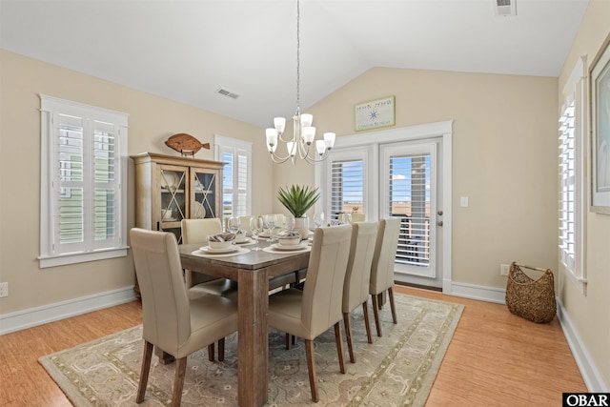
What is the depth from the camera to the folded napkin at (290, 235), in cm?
212.6
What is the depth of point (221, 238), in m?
1.98
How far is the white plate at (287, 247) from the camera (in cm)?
208.4
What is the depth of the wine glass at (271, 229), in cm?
254.5
